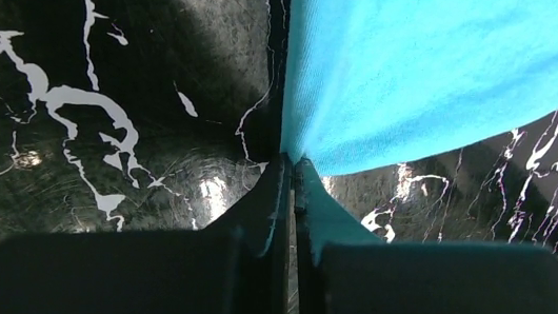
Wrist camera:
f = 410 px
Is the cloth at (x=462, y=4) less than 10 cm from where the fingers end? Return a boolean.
True

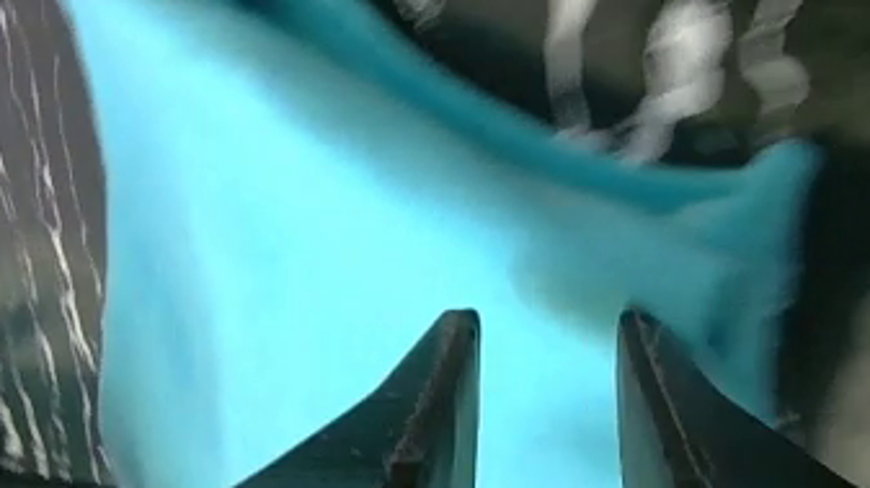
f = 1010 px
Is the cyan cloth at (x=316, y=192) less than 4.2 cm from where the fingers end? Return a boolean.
False

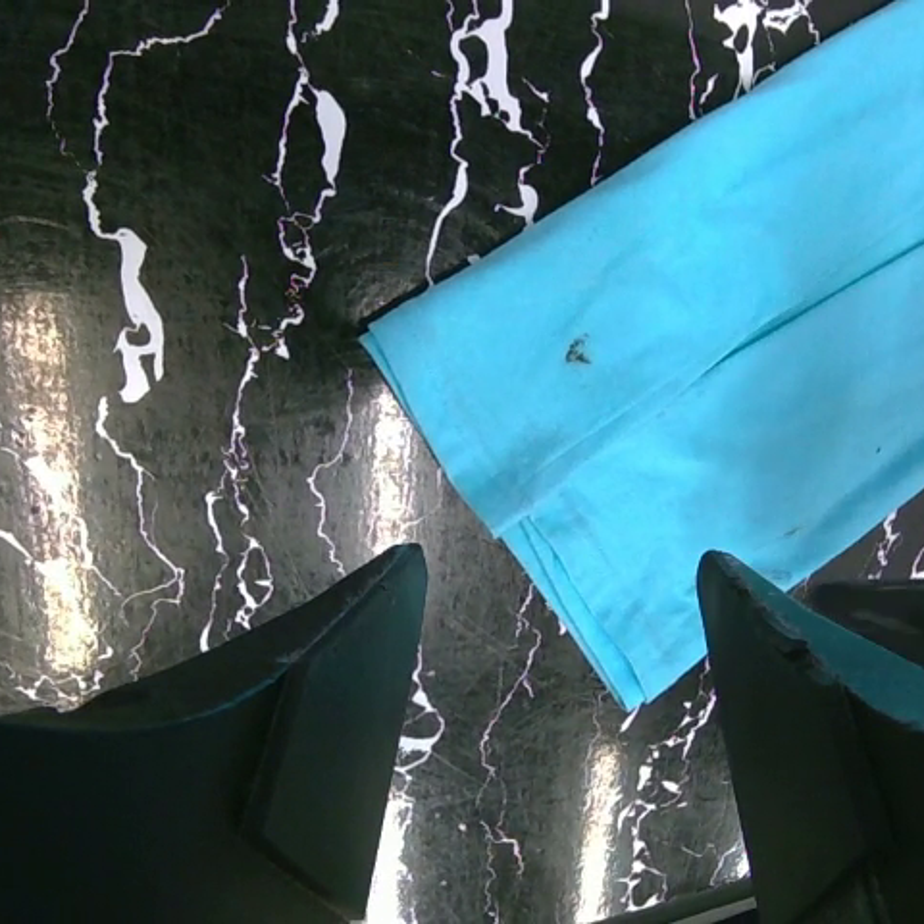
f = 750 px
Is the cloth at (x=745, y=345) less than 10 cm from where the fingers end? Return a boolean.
False

